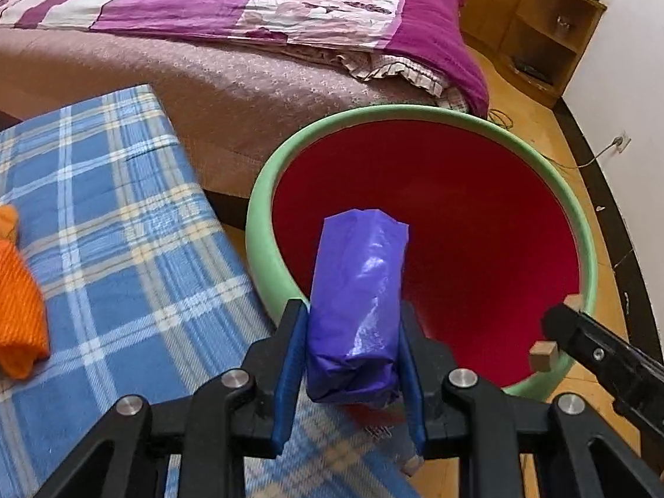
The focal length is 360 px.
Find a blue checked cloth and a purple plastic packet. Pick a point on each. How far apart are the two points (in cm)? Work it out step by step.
Blue checked cloth: pixel (152, 305), depth ≈ 16.8 cm
Purple plastic packet: pixel (360, 255), depth ≈ 12.3 cm
Gap across the image ≈ 11.6 cm
Depth gap = 16.8 − 12.3 = 4.5 cm
Distance = √(gap across the image² + depth gap²) = √(11.6² + 4.5²) = 12.4 cm
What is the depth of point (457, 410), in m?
0.072
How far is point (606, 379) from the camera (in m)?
0.111
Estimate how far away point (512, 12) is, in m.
2.086
